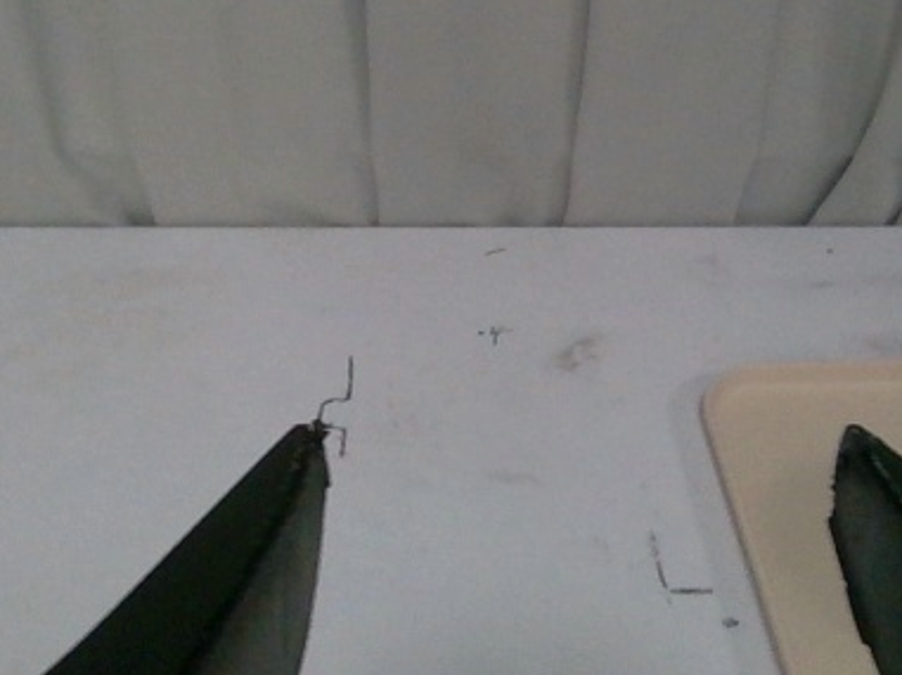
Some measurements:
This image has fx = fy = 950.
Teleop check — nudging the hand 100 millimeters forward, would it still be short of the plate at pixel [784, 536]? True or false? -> True.
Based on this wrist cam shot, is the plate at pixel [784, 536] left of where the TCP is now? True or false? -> False.
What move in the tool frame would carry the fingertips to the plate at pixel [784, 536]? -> 123 millimeters to the right / 248 millimeters down / 201 millimeters forward.
